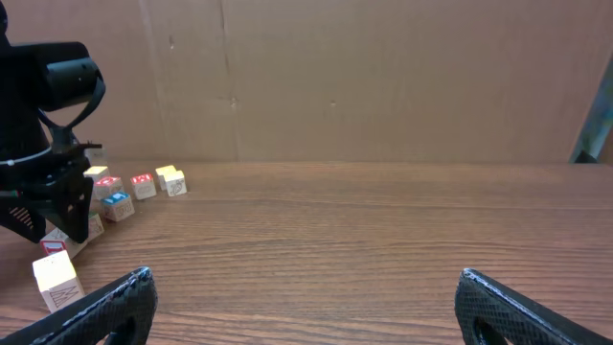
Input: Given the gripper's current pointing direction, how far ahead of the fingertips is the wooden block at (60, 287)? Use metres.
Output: 0.155
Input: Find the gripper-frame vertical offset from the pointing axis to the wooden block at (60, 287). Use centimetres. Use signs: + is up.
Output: -16.0
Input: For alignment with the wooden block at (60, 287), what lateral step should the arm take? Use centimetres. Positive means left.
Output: 24.1
